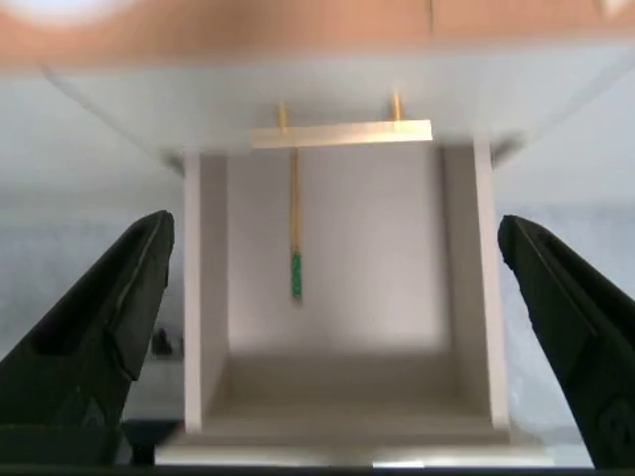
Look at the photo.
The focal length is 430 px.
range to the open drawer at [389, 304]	58.9 cm
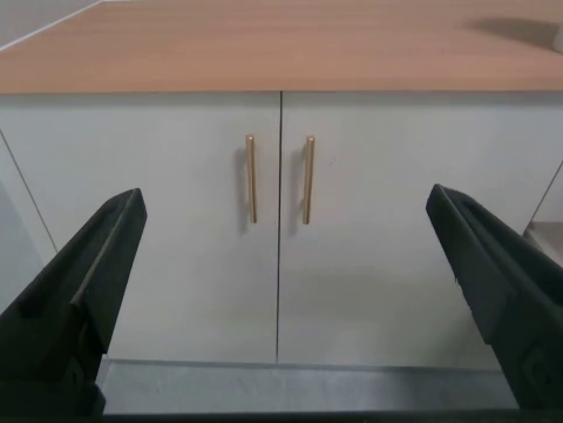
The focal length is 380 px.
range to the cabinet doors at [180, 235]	58.1 cm
